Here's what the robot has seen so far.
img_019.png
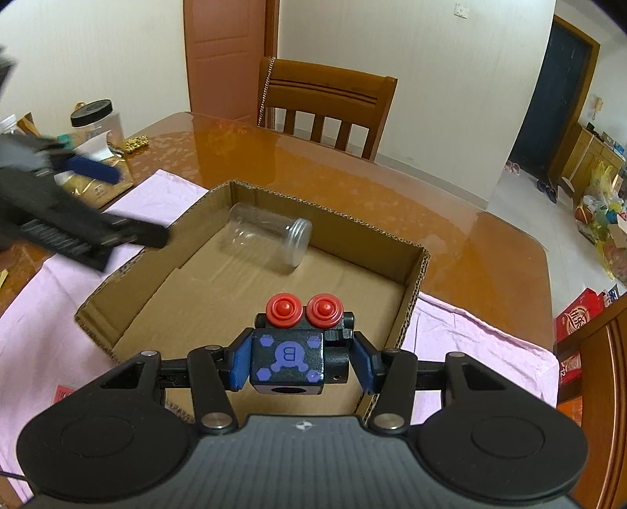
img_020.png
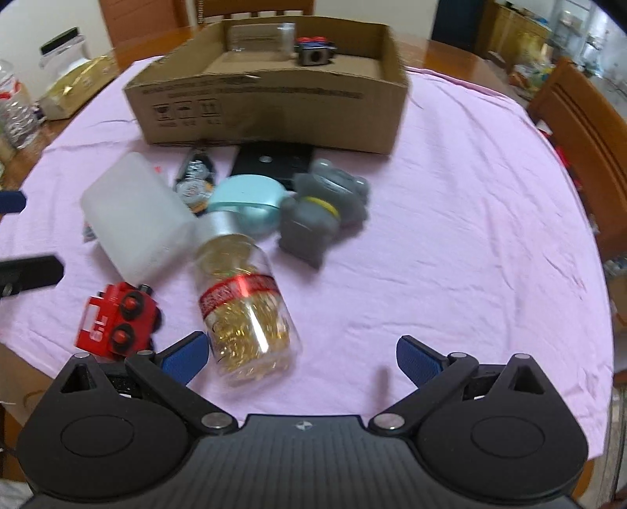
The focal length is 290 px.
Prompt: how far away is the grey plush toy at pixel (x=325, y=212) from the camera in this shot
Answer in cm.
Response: 17.3cm

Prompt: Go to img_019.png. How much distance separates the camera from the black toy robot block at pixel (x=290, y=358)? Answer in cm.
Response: 12.2cm

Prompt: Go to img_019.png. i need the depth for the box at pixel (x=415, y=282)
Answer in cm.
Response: 25.9cm

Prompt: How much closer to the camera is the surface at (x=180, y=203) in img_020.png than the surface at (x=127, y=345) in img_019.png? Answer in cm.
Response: 8.3cm

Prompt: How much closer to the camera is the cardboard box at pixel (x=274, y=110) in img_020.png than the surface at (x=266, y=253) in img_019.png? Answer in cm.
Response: 13.5cm

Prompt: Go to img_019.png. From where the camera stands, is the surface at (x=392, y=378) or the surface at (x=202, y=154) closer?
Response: the surface at (x=392, y=378)

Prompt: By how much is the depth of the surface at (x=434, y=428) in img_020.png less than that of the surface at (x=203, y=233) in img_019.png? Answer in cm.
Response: 28.7cm

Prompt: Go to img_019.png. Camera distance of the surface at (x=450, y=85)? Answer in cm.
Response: 138.1cm

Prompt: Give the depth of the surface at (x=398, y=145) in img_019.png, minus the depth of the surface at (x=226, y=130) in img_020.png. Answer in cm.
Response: 163.7cm

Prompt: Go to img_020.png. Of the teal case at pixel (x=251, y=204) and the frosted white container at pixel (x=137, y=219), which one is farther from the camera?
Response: the teal case

